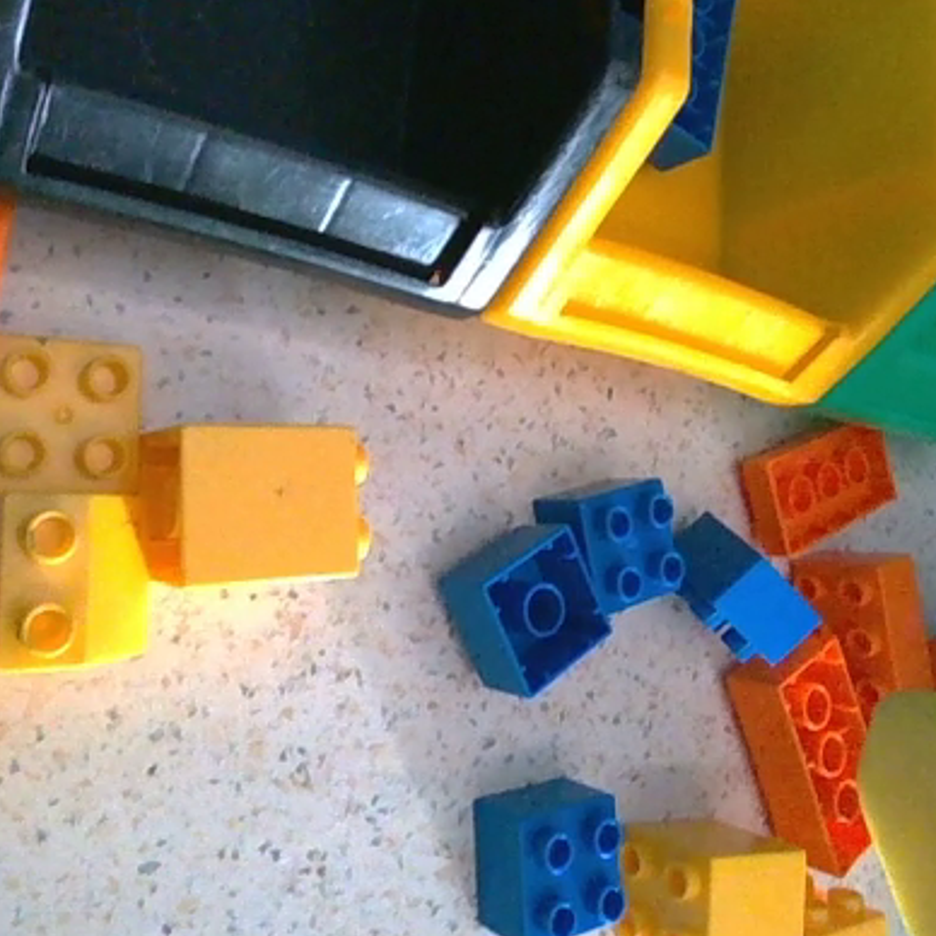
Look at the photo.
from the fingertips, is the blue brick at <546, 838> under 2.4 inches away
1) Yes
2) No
2) No
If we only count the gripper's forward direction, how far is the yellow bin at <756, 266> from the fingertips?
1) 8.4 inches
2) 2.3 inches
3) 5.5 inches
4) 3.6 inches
1) 8.4 inches
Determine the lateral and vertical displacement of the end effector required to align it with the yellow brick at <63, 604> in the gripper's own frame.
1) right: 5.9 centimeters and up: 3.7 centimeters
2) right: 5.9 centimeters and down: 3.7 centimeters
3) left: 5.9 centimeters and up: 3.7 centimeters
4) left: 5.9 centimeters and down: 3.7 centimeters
4) left: 5.9 centimeters and down: 3.7 centimeters
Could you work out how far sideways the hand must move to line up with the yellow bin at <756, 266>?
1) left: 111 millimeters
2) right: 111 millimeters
2) right: 111 millimeters
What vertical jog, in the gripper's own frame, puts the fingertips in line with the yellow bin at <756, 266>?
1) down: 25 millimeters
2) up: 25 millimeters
1) down: 25 millimeters
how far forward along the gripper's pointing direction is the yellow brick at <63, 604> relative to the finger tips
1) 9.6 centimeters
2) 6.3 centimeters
2) 6.3 centimeters
